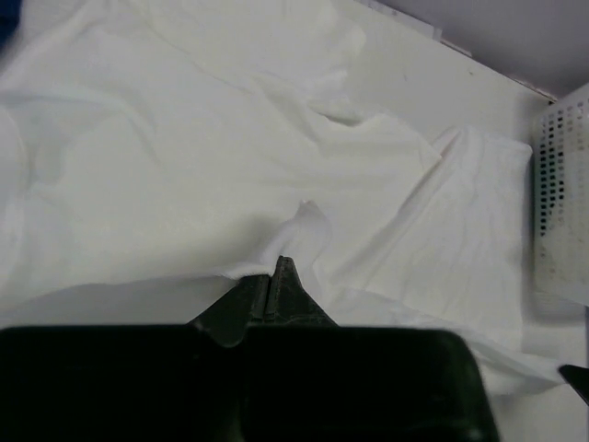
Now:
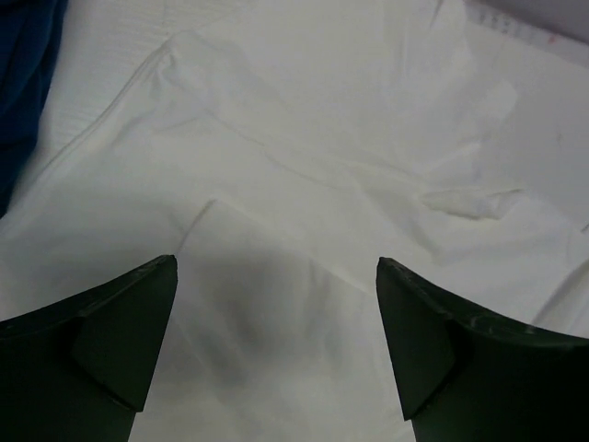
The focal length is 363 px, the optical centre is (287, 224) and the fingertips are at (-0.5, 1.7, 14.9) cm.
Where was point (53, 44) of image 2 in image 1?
out of view
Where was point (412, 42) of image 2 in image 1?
out of view
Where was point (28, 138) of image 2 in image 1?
[13, 19]
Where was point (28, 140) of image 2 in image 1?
[13, 17]
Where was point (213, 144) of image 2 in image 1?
[150, 47]
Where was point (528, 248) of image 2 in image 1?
[391, 149]
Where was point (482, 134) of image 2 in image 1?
[347, 65]
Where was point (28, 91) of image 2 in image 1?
out of view
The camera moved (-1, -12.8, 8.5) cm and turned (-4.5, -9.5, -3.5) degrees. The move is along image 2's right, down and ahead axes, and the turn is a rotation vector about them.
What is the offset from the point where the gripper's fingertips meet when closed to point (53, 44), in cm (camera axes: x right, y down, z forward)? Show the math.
In image 1: out of view, so can't triangulate
Depth by eye ≈ 17.5 cm
Right of the camera ≈ -11.4 cm
Down from the camera ≈ -8.8 cm
From the fingertips = (right, down, depth) - fingertips = (-11.4, -8.8, 17.5) - (-0.5, 1.7, 14.9) = (-10.9, -10.5, 2.6) cm
Would closing now pinch that exact spot? no
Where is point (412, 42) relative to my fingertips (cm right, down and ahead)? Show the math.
In image 1: out of view, so can't triangulate
Depth by eye ≈ 25.2 cm
Right of the camera ≈ 8.8 cm
Down from the camera ≈ -12.8 cm
From the fingertips = (right, down, depth) - fingertips = (8.8, -12.8, 25.2) - (-0.5, 1.7, 14.9) = (9.3, -14.5, 10.3) cm
Would closing now pinch that exact spot? no
